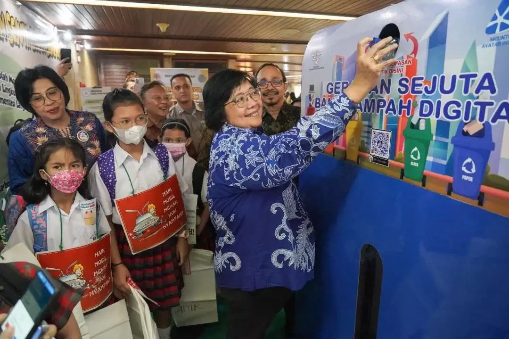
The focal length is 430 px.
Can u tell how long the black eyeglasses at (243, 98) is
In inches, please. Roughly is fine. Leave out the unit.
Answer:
5
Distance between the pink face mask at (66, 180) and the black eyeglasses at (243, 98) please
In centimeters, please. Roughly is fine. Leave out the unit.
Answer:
74
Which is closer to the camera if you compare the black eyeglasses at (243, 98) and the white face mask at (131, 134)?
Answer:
black eyeglasses
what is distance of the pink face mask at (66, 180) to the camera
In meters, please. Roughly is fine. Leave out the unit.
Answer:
1.62
